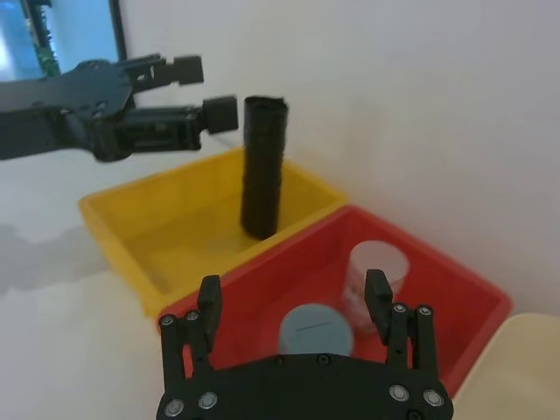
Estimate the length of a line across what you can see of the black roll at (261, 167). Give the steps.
Actual size ≈ 3.9 cm
Endpoints: (243, 167), (280, 168)
Size in pixels = √((280 − 243)² + (168 − 167)²) = 37 px
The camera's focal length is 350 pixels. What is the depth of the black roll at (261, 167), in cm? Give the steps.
Distance from the camera = focal length × actual size ÷ size in pixels = 350 × 3.9 ÷ 37 = 36.9 cm
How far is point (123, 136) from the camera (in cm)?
16.4
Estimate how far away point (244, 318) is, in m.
0.321
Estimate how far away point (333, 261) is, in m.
0.397
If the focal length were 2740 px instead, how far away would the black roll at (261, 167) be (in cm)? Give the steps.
Distance from the camera = focal length × actual size ÷ size in pixels = 2740 × 3.9 ÷ 37 = 288.8 cm
